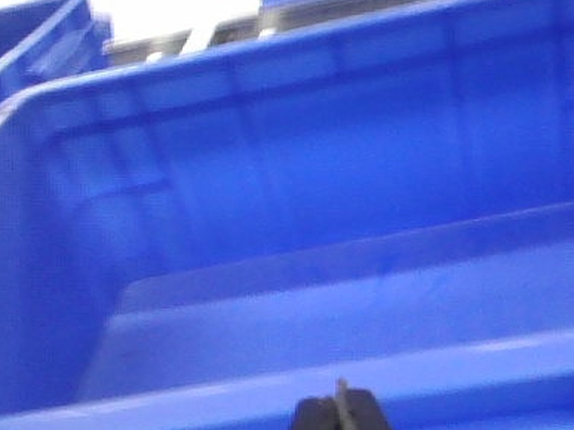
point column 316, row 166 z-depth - 49.0 cm.
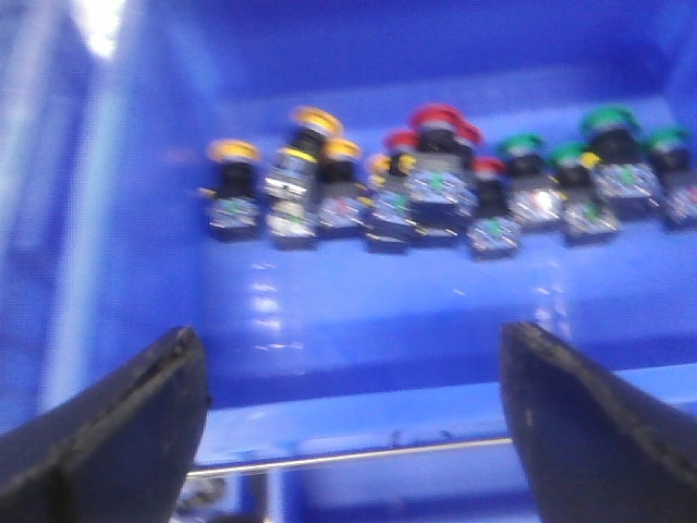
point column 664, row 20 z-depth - 43.3 cm.
